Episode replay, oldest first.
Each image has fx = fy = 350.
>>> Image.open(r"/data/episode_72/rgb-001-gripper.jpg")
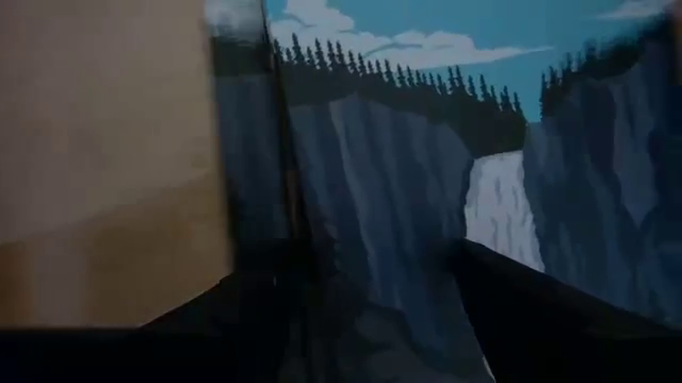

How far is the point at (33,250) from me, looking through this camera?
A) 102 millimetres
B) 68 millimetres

A

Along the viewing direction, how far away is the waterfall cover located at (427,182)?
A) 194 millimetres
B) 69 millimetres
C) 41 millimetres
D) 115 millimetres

D

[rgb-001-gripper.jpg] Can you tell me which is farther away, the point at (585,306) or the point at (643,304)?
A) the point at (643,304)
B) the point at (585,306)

A

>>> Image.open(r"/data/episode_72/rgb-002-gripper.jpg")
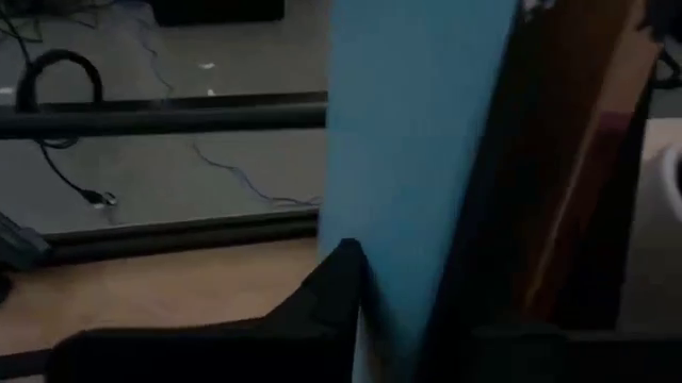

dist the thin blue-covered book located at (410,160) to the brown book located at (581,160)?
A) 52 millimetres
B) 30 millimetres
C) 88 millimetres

B

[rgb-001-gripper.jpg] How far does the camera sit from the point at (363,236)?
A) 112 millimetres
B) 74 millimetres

A

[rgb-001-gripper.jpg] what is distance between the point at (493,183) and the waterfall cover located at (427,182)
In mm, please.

24 millimetres

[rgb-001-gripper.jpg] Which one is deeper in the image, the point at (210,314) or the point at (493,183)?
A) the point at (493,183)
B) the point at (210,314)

A

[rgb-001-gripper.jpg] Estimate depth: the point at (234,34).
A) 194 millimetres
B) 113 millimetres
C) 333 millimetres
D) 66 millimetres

B

